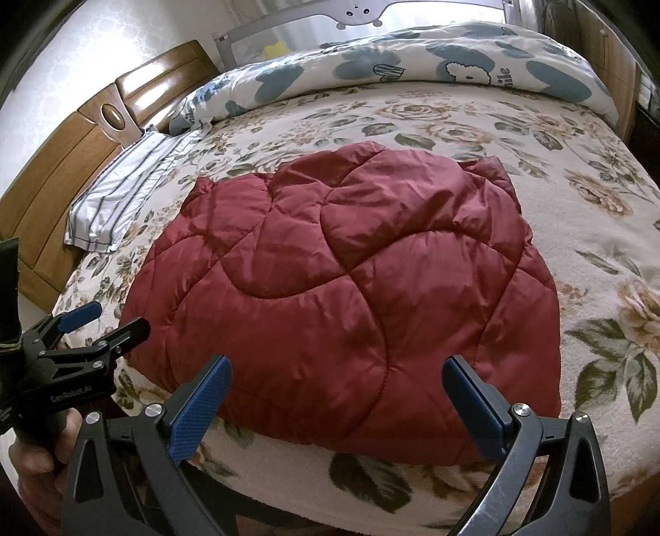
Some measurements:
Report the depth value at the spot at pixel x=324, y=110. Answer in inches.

About 24.5 inches.

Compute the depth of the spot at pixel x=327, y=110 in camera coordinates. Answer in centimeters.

About 61.6 centimeters.

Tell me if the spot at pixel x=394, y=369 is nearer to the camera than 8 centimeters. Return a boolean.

False

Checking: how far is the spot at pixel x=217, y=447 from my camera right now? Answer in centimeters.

About 21.8 centimeters.

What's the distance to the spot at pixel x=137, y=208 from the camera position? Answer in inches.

About 26.0 inches.

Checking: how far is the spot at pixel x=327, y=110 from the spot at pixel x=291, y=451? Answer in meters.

About 0.780 meters.

